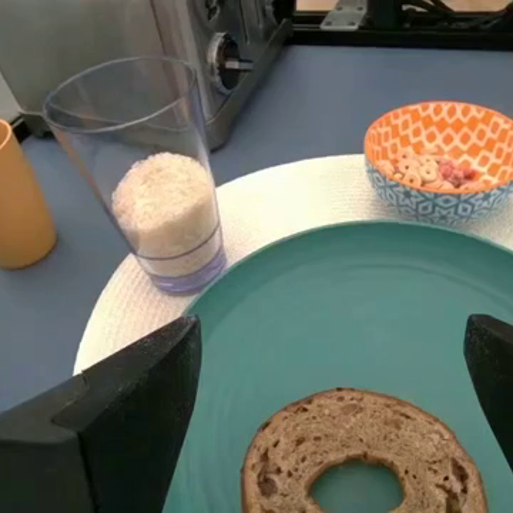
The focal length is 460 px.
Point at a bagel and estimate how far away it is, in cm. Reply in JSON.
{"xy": [364, 449], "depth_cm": 22.4}
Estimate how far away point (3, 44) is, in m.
0.46
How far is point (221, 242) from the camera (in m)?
0.34
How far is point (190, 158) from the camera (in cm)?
27.5
